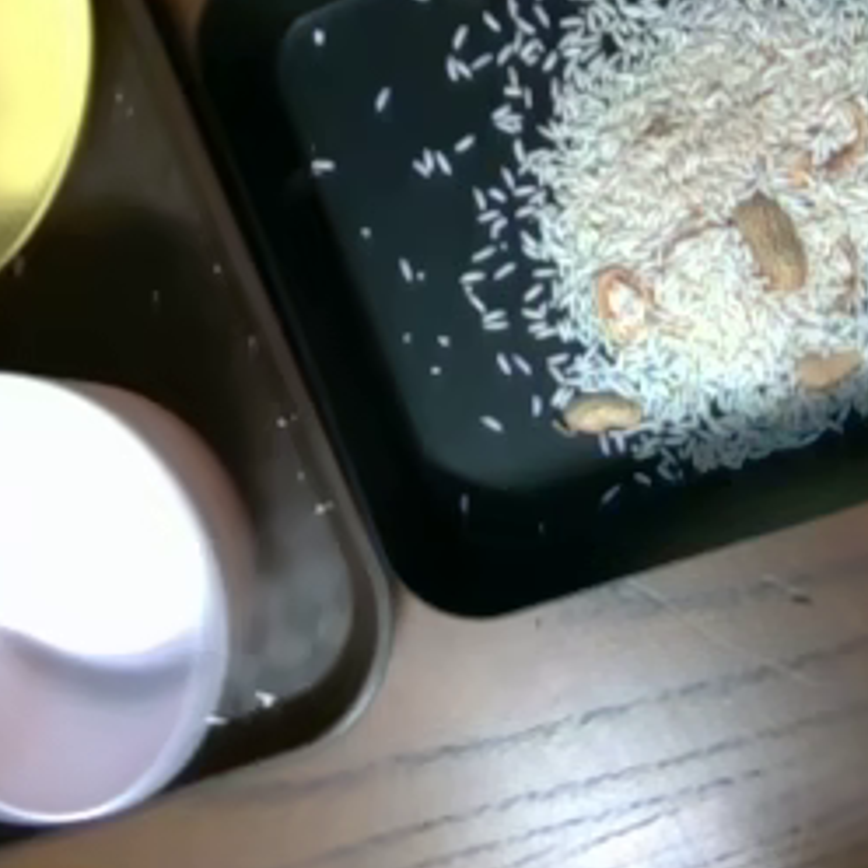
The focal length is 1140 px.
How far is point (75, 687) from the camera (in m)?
0.333
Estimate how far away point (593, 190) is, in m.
0.320
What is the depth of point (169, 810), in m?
0.362
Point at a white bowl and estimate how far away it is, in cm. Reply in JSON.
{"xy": [43, 691], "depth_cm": 33.3}
